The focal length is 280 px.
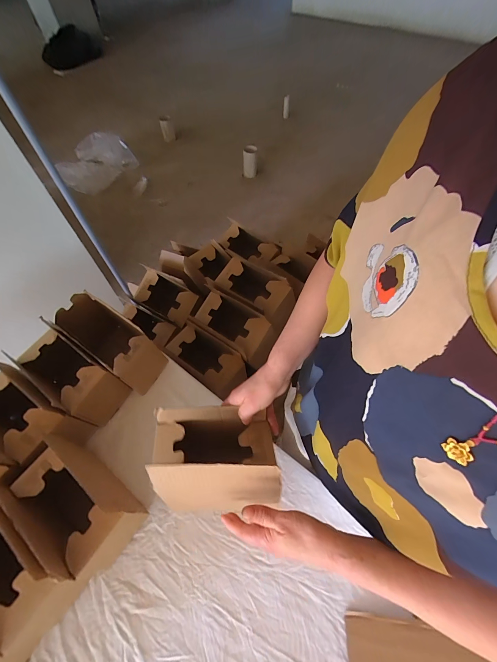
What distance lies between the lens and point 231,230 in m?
1.114

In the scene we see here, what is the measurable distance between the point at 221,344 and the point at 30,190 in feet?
1.987

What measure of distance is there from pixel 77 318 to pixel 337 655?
2.630 ft

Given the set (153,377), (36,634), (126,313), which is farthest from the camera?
(126,313)

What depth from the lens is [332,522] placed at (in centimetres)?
54.3

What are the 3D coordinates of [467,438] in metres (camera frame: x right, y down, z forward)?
(0.144, 0.070, 0.186)

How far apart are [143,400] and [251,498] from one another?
1.198 ft

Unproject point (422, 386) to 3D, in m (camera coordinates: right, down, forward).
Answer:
(0.124, 0.039, 0.203)

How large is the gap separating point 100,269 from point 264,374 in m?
0.778

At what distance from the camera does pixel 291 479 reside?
59.1cm

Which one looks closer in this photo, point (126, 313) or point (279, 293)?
point (279, 293)

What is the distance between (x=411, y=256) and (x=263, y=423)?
0.359 metres

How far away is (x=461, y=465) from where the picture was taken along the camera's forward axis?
19.5cm

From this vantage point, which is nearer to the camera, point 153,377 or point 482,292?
point 482,292

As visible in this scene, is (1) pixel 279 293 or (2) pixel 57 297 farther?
(2) pixel 57 297

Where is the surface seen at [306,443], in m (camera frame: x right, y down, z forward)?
(0.088, 0.170, 0.428)

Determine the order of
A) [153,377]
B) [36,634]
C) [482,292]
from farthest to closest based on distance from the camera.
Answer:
[153,377]
[36,634]
[482,292]

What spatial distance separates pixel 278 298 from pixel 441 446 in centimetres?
66.9

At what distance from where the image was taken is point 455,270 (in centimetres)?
17.5

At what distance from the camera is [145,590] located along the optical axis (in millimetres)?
511

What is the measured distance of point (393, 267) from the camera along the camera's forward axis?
0.228 meters

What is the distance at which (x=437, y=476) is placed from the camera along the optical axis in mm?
215

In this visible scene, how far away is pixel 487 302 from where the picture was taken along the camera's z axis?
160 millimetres
